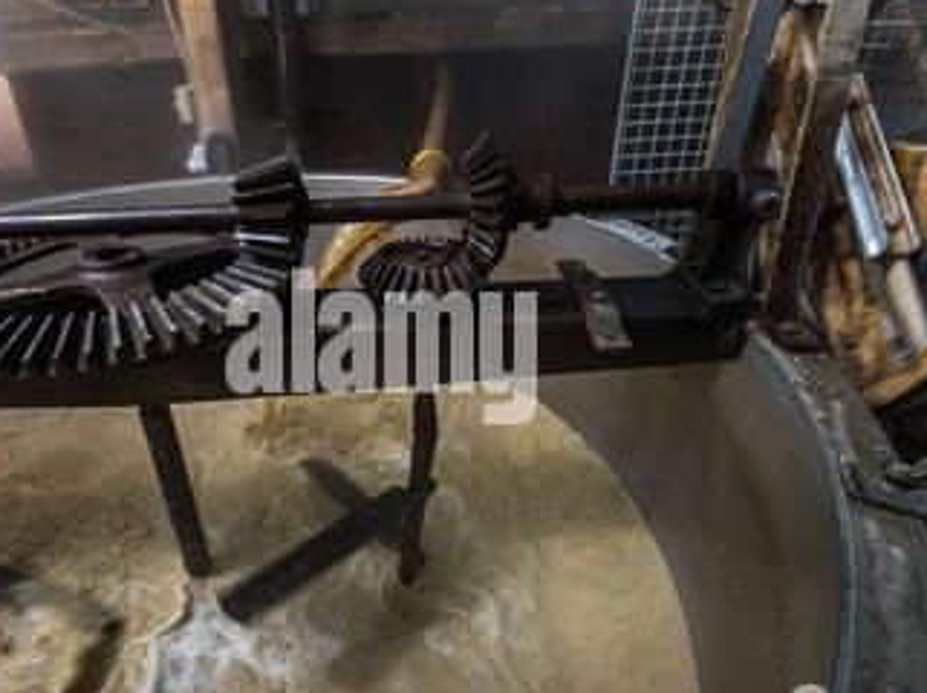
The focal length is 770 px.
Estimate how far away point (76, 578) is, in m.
1.19
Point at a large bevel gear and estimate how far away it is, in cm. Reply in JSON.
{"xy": [96, 293], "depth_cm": 77.1}
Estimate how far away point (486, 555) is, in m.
1.20
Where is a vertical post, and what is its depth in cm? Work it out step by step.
Location: (420, 486)
Opposite edges: (408, 584), (428, 394)
Apparent span = √((428 − 408)² + (584 − 394)²) = 191 px
Actual span ≈ 26.8 cm
Depth = focal length × actual span ÷ apparent span = 770 × 26.8 ÷ 191 = 108.0 cm
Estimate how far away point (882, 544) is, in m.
0.69
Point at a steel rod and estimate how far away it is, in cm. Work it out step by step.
Location: (177, 489)
Opposite edges: (154, 408), (203, 576)
Apparent span = √((203 − 154)² + (576 − 408)²) = 175 px
Actual span ≈ 23.9 cm
Depth = focal length × actual span ÷ apparent span = 770 × 23.9 ÷ 175 = 105.2 cm
